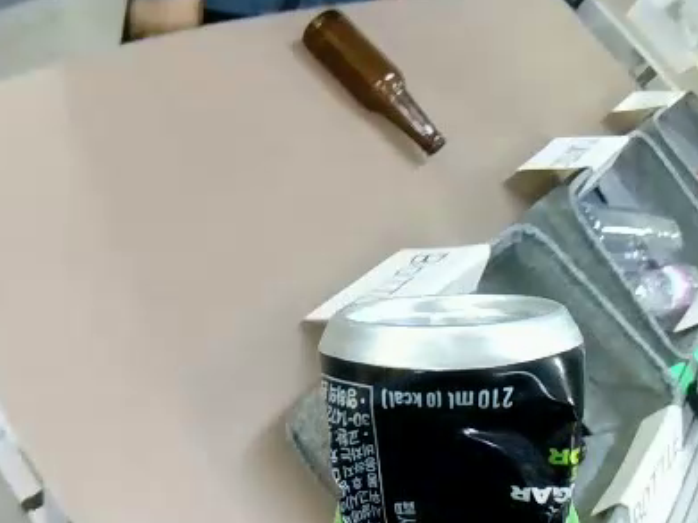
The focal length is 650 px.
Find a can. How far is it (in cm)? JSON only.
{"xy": [452, 391], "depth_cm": 9.4}
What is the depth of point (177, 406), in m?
0.427
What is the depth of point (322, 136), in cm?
61.2
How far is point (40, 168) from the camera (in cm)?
43.8
